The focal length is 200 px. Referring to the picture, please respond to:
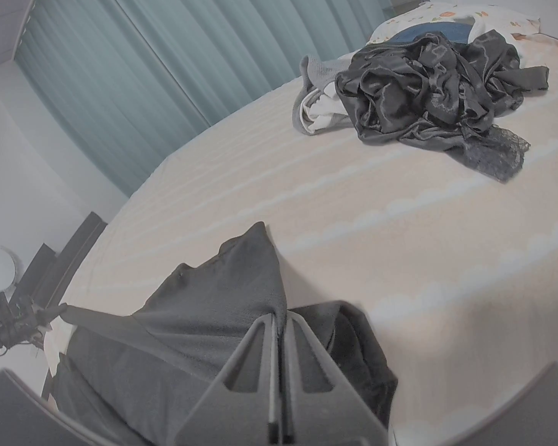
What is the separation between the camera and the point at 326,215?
191 mm

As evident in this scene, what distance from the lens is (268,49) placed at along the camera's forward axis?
3.506ft

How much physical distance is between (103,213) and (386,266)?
2.786 m

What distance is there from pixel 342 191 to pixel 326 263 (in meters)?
0.083

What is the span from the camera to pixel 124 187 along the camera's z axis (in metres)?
2.064

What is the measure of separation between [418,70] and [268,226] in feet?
0.919

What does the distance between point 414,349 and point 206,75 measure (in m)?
1.732

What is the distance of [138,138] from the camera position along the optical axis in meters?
1.588

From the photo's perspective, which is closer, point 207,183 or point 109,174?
point 207,183

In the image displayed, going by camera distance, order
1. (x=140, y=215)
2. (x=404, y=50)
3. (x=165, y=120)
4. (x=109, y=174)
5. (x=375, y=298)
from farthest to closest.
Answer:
(x=109, y=174) → (x=165, y=120) → (x=140, y=215) → (x=404, y=50) → (x=375, y=298)

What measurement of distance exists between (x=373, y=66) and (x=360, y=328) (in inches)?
9.96

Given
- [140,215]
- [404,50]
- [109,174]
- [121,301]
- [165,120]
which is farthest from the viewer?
[109,174]

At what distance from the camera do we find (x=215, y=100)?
4.406 feet

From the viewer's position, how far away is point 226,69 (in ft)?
3.847

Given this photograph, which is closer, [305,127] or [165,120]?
[305,127]

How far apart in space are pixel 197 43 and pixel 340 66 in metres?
1.445

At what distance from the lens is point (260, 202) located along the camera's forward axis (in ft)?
0.861

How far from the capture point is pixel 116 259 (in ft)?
1.458

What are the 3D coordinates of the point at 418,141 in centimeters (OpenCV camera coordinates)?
(15.5, -8.8, 18.0)

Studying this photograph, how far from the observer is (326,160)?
9.89 inches

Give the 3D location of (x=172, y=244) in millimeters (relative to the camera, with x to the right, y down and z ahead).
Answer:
(-184, 38, 317)

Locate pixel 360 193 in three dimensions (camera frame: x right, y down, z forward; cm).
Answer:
(8.1, -2.8, 18.6)

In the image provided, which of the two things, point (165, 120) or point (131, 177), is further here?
point (131, 177)
